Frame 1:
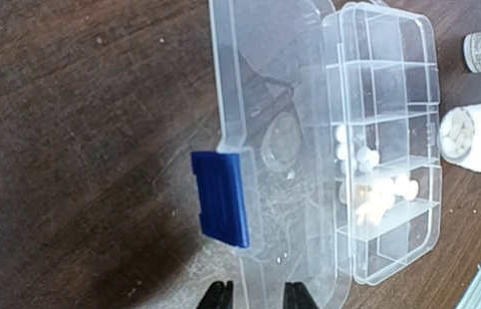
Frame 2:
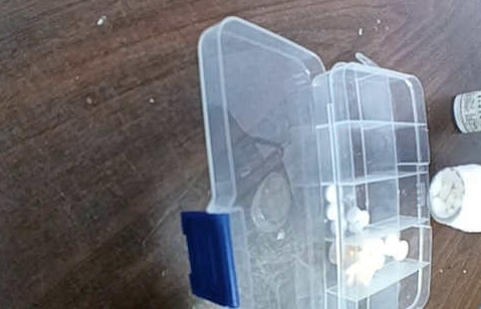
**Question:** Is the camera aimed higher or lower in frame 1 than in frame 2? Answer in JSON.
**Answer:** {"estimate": "lower"}

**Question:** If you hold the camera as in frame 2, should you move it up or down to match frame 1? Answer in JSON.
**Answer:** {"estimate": "down"}

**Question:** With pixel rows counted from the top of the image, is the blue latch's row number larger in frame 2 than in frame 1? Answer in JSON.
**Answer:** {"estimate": "yes"}

